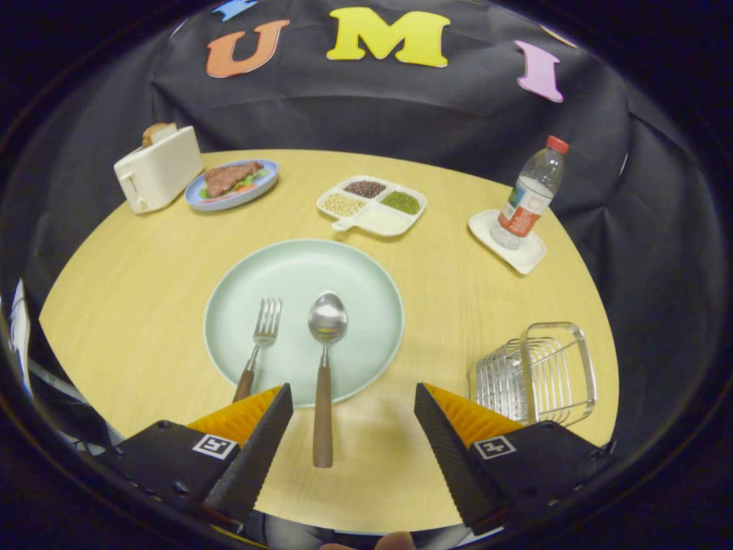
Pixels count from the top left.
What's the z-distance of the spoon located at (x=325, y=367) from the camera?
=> 0.205 meters
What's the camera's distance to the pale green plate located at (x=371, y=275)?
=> 0.282 meters
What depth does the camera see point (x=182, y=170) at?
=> 0.377 meters
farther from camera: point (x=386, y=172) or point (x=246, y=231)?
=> point (x=386, y=172)
